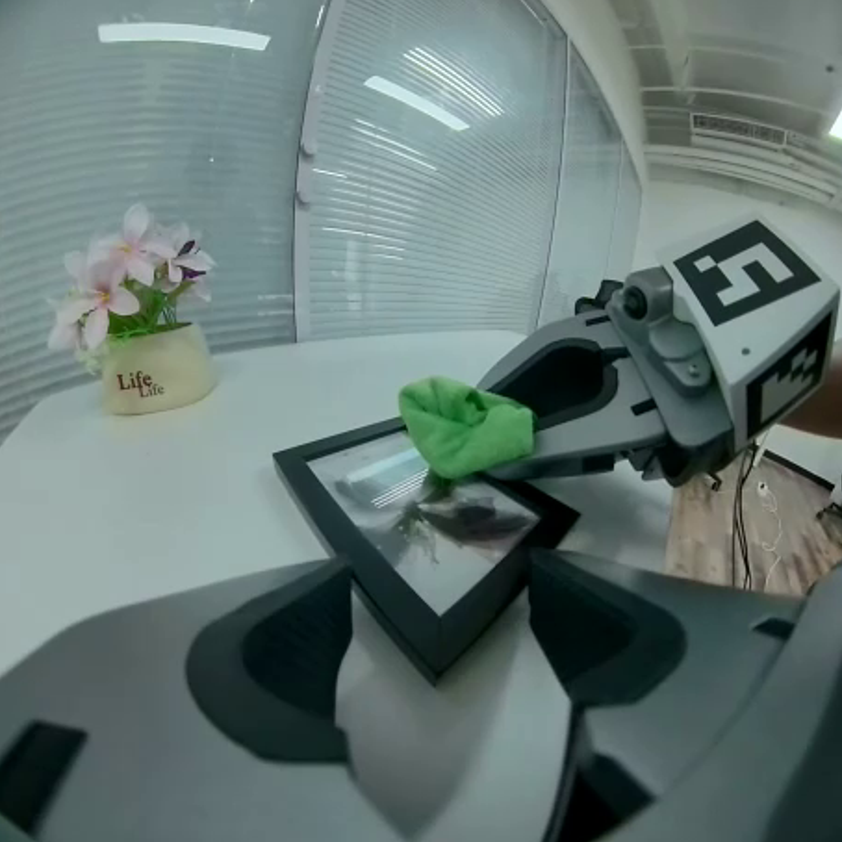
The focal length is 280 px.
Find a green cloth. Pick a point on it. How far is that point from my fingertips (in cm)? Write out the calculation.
Where the fingertips would meet: at (454, 543), depth ≈ 11.0 cm
Green cloth: at (466, 431), depth ≈ 13.9 cm
Forward = object depth - fingertip depth = 13.9 - 11.0 = 2.9 cm
Right of the fingertips ≈ 0.8 cm
Down from the fingertips ≈ -4.6 cm
Total distance = √(forward² + right² + down²) = √(2.9² + 0.8² + (-4.6)²) = 5.5 cm
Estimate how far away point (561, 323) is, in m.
0.17
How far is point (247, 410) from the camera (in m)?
0.23
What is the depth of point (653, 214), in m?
1.84
